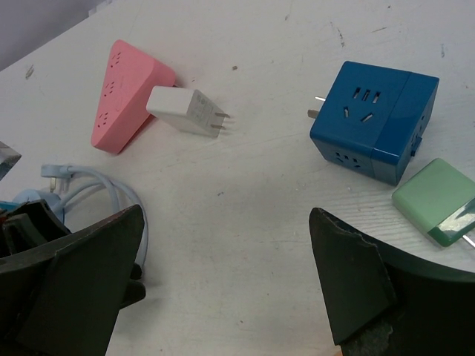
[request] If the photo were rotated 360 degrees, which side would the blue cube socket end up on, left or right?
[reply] right
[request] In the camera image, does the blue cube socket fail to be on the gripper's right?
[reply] no
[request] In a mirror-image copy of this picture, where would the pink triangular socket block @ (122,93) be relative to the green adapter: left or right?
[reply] right
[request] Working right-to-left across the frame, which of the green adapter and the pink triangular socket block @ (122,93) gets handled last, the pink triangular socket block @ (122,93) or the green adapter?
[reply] the pink triangular socket block
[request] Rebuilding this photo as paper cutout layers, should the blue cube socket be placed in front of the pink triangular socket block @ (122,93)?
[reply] yes
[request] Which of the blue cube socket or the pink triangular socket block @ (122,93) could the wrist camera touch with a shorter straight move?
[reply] the blue cube socket
